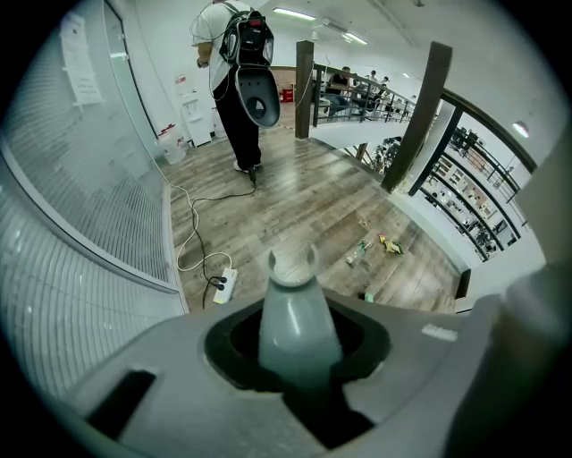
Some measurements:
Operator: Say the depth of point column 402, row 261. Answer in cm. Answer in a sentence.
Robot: Point column 402, row 261 has a depth from the camera of 79.1 cm.
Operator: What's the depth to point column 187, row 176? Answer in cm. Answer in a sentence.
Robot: Seen from the camera, point column 187, row 176 lies at a depth of 143.5 cm.
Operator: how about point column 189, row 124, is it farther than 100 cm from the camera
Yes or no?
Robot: yes
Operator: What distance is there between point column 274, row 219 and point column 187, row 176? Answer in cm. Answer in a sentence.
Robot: The straight-line distance between point column 274, row 219 and point column 187, row 176 is 139.9 cm.
